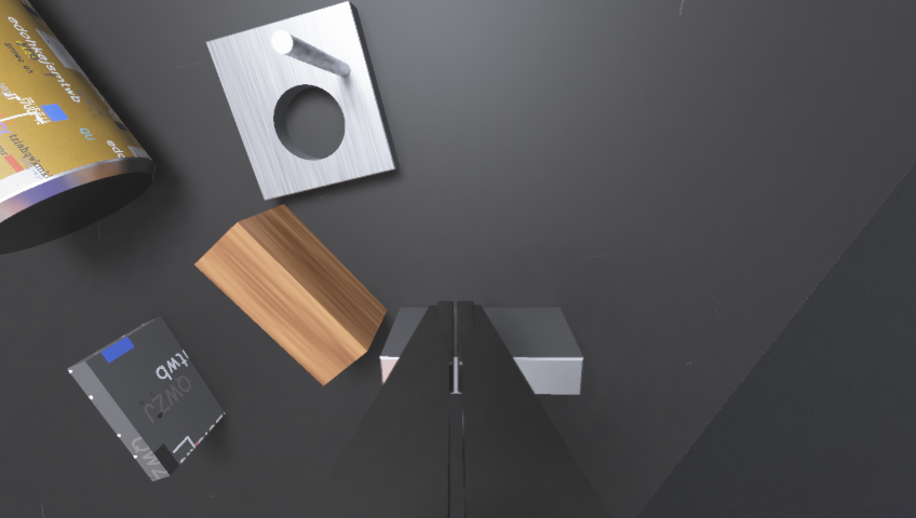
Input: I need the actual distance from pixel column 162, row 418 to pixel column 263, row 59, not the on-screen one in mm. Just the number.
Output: 183
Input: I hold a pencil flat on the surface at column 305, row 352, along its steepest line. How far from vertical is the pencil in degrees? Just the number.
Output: 90
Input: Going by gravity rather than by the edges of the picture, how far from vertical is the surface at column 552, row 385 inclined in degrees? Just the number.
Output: 90
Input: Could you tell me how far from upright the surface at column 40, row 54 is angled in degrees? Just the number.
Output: 3
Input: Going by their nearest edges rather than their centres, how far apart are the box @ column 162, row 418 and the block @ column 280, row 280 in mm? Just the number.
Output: 72
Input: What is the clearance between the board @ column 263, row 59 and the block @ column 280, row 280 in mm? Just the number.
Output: 4
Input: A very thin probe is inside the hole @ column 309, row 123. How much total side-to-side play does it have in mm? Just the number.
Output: 33
